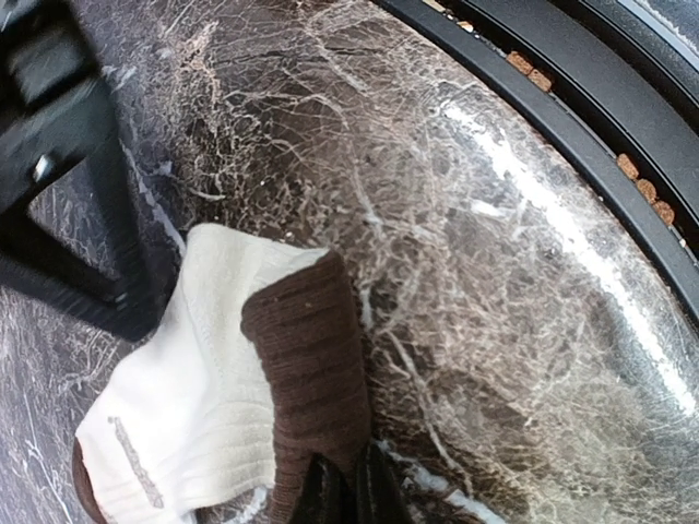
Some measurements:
Operator: Depth estimate for the point at (410, 211), please.
(A) 10.1 centimetres
(B) 2.1 centimetres
(C) 22.1 centimetres
(D) 4.6 centimetres
Robot: A
Operator: Please report the distance between the lens and the point at (542, 107).
(A) 15.4 centimetres
(B) 8.8 centimetres
Robot: B
Operator: Depth order question: does the point at (662, 344) come after the point at (95, 440) going away from the camera?
(A) Yes
(B) No
Robot: B
Operator: Judging from the image, how far is the point at (95, 440) from the point at (662, 344)?
(A) 22.4 centimetres
(B) 38.0 centimetres
Robot: A
Operator: If you measured straight from the point at (542, 107) to the point at (410, 211) with a ruler, what would you get?
(A) 14.1 centimetres
(B) 23.8 centimetres
(C) 8.3 centimetres
(D) 4.9 centimetres
Robot: D
Operator: What's the z-distance of the point at (545, 154) from the camera?
(A) 17.1 centimetres
(B) 8.8 centimetres
(C) 4.5 centimetres
(D) 33.2 centimetres
Robot: B
